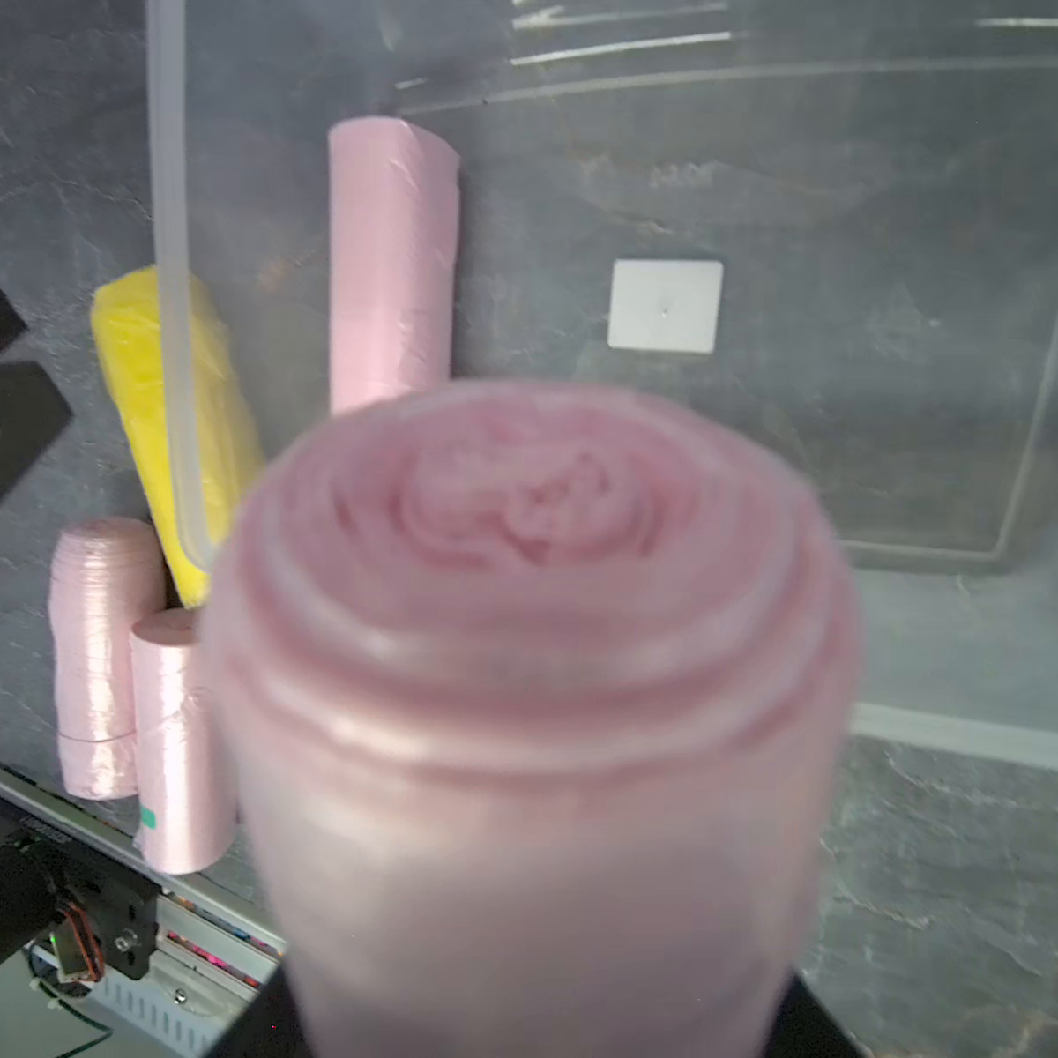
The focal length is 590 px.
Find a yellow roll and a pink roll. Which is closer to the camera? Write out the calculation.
Yellow roll: at (126, 302), depth: about 25.2 cm
Pink roll: at (391, 163), depth: about 20.6 cm
Compare the depths: 20.6 < 25.2
Closer to the camera: pink roll
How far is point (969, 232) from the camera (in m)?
0.194
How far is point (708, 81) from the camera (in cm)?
21.0
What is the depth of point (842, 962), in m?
0.247
